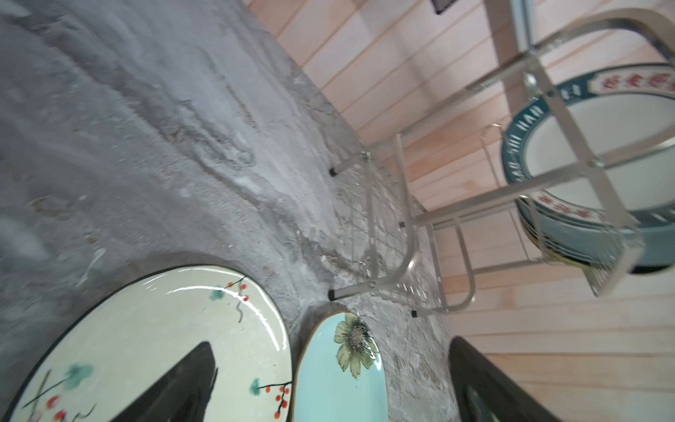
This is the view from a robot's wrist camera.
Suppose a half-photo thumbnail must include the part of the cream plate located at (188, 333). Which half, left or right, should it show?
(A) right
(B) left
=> (B)
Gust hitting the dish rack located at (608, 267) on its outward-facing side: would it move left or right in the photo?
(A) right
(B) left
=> (B)
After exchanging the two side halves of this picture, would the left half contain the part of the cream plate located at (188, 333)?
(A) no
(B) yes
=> (A)
